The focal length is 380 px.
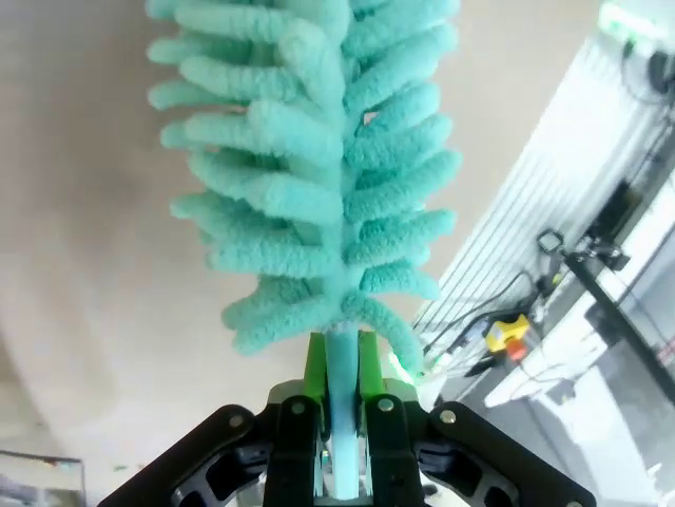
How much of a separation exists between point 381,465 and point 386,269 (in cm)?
5.5

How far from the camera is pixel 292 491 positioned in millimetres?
75

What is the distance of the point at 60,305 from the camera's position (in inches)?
8.64

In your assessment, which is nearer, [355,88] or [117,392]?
[355,88]

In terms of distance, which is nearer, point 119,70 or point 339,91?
point 339,91

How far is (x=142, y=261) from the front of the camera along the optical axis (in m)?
0.230

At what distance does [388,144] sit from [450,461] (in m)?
0.087

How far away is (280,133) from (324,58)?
0.069 feet

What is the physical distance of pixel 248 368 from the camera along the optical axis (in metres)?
0.347

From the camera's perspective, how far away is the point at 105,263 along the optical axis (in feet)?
0.713

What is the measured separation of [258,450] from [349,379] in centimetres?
3.8

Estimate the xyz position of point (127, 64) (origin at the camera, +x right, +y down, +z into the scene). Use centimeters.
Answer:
(-11.0, -10.4, 15.0)

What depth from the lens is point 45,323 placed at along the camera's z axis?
222 millimetres

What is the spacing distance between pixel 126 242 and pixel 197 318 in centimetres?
8.9

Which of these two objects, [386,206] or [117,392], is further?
[117,392]

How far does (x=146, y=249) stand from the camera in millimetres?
225

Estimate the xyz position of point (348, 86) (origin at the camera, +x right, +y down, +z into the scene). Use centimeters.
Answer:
(0.1, -4.7, 8.9)

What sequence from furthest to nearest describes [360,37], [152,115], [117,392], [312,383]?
1. [117,392]
2. [152,115]
3. [312,383]
4. [360,37]

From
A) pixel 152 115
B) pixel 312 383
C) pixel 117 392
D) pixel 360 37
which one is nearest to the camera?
pixel 360 37

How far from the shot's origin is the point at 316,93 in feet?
0.275

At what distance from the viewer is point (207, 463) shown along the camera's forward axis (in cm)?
8.4

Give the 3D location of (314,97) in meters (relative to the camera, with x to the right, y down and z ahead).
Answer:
(-0.007, -0.042, 0.085)

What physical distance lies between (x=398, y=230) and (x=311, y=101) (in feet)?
0.136
